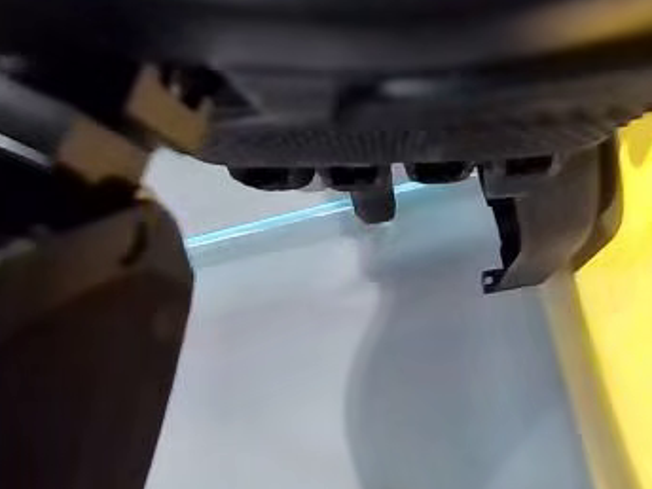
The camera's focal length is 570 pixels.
Pixel column 569, row 207 has a depth from the camera of 13.5 centimetres.
From the lens, pixel column 228, row 114 is about 6.4 centimetres away.
In this photo, of pixel column 152, row 436 and pixel column 12, row 304, the more distant one is pixel column 152, row 436.
